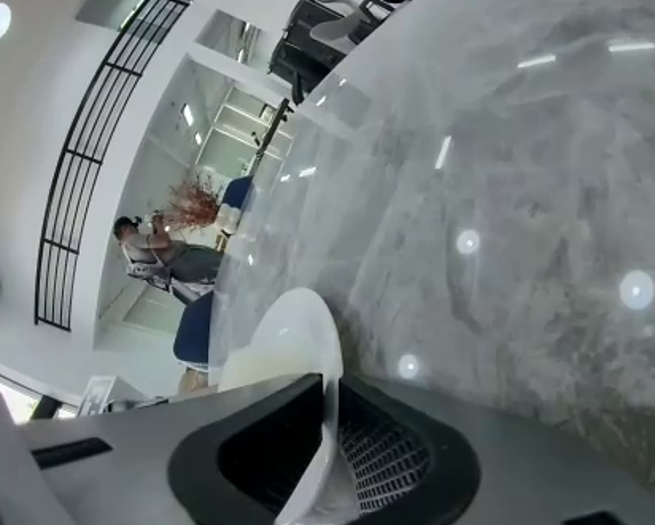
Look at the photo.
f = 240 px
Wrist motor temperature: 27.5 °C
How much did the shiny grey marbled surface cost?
Can't tell from a photo.

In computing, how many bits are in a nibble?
Four bits

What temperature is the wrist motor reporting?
27.5 °C

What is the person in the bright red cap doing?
The cap is dark, not red; they're sitting.

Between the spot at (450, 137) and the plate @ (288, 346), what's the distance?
15.8 centimeters.

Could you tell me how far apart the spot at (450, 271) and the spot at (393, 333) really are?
3.7 centimeters.

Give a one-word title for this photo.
Gripper

